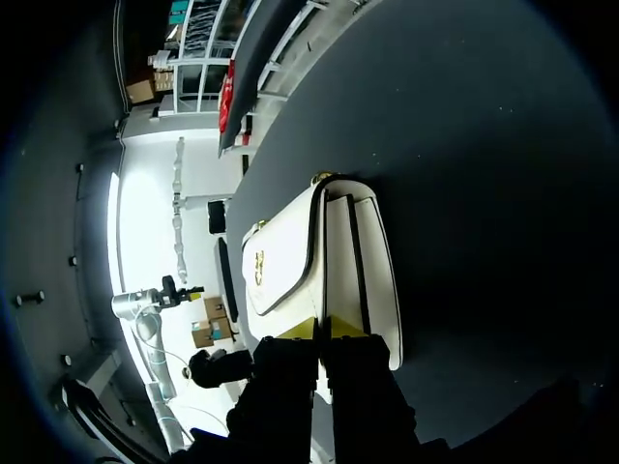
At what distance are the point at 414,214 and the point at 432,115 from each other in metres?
0.063

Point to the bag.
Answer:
(320, 261)

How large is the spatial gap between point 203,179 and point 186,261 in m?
1.352

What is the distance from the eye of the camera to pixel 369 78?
12.2 centimetres

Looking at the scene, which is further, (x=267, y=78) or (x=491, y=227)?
(x=267, y=78)

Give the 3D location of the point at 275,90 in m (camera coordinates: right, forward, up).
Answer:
(-0.632, 2.243, 2.084)

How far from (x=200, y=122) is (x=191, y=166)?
888 millimetres

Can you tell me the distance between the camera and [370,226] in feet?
0.424

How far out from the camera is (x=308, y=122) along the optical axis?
0.206m

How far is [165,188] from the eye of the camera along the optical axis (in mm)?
2421

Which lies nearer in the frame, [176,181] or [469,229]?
[469,229]

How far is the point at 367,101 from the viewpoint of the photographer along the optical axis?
0.427 ft

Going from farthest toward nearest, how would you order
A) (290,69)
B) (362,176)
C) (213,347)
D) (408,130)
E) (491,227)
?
(213,347)
(290,69)
(362,176)
(408,130)
(491,227)

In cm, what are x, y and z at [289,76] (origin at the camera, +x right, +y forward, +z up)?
(-37.2, 186.8, 196.6)

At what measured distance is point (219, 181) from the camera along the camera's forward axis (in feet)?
9.892

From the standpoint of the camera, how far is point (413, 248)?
0.118 m

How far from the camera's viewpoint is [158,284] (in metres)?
2.229

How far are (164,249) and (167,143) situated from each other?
180.8 cm
